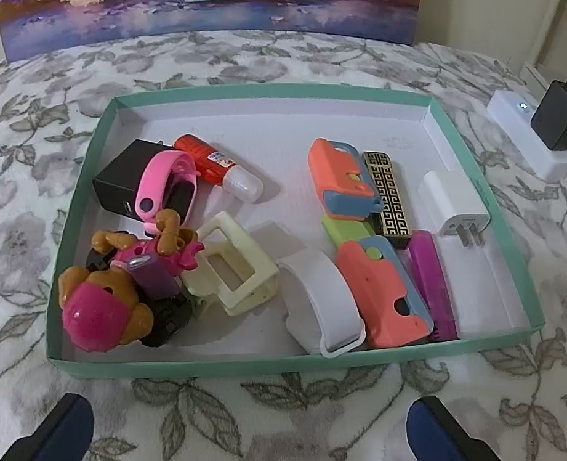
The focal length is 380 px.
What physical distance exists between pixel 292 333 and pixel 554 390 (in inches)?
7.56

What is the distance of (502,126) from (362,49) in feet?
0.632

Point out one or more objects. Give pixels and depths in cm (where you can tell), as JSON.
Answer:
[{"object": "pink watch", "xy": [167, 185]}, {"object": "teal-rimmed tray", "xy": [265, 365], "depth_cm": 17.7}, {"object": "white plug", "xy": [453, 209], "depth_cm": 24.1}, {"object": "black box", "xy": [120, 182], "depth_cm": 22.8}, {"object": "red glue stick", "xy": [219, 163], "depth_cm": 25.4}, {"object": "white band", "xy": [324, 299]}]

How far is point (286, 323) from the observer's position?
0.208 metres

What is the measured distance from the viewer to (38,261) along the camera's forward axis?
0.225 metres

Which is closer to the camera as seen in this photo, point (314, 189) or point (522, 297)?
point (522, 297)

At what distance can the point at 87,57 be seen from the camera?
408mm

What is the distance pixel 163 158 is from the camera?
0.215 m

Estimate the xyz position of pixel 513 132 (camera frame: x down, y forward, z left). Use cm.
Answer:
(-11.7, 35.7, -25.5)

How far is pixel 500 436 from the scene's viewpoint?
178 mm

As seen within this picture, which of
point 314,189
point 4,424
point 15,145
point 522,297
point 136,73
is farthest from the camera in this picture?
point 136,73

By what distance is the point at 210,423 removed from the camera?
0.574 ft

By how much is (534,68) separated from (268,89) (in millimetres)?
519

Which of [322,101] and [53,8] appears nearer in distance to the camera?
[322,101]

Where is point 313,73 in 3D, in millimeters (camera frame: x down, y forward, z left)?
(-168, 380, -34)

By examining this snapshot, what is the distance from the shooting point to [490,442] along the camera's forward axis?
17.6 centimetres

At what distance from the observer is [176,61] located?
38.9 centimetres

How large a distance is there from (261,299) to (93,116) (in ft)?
0.836
